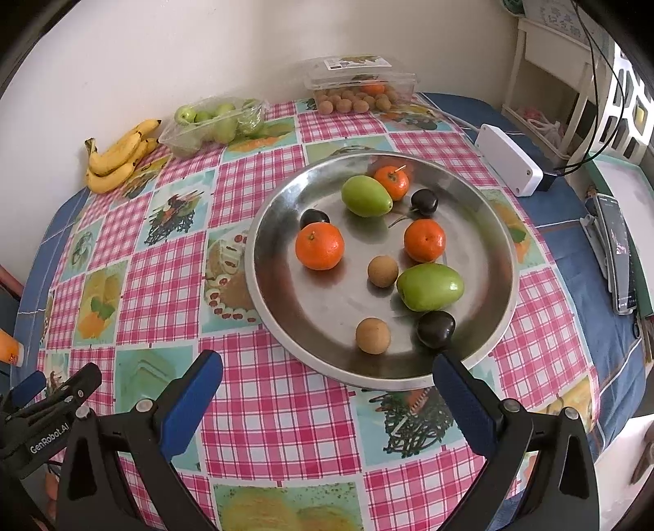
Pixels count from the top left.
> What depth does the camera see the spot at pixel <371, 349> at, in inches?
6.6 inches
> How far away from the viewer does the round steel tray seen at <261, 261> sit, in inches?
7.9 inches
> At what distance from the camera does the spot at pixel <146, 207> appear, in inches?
11.8 inches
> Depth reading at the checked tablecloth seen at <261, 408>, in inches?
6.6 inches
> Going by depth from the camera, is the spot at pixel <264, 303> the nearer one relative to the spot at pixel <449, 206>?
Yep
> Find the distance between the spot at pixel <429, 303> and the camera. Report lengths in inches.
6.6 inches
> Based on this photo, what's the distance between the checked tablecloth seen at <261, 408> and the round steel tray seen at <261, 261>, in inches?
4.6 inches
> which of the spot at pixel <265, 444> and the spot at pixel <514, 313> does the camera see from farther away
The spot at pixel <514, 313>
